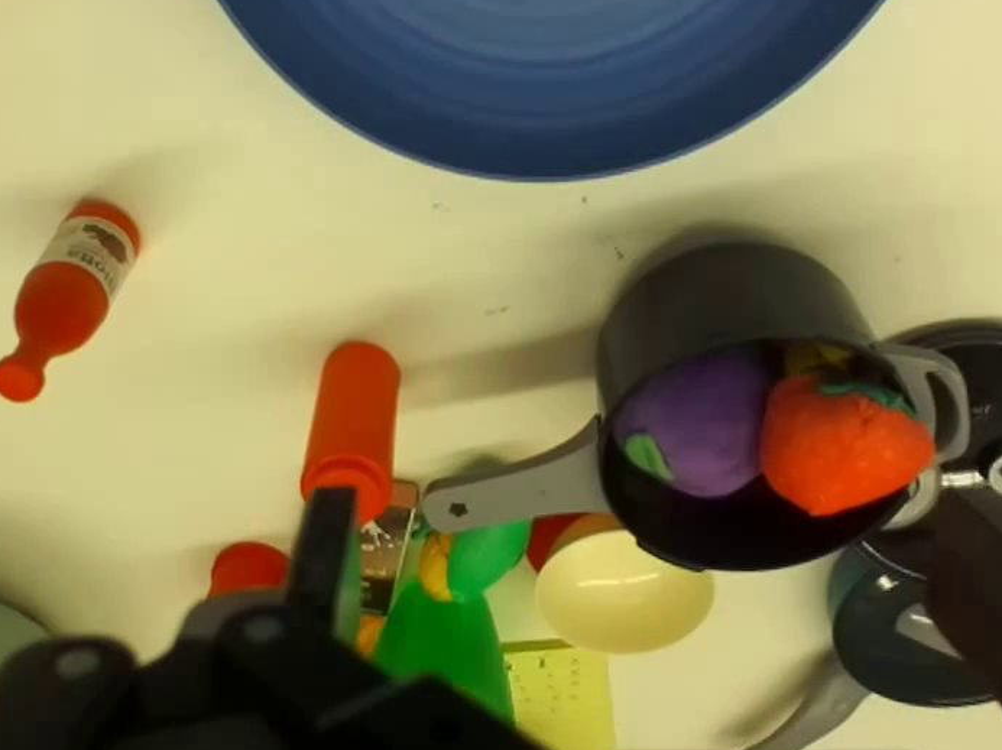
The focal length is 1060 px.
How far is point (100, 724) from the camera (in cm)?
10.0
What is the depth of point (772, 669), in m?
0.57
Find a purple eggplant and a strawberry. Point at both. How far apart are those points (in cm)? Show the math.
Purple eggplant: pixel (703, 421), depth ≈ 38.5 cm
Strawberry: pixel (840, 445), depth ≈ 35.7 cm
Offset across the image ≈ 4.0 cm
Depth offset = 38.5 - 35.7 = 2.8 cm
Distance = sqrt(offset across the image^2 + depth offset^2) = sqrt(4.0^2 + 2.8^2) = 4.9 cm
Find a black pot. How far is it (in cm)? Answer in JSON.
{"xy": [735, 286], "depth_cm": 38.6}
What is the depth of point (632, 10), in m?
0.38
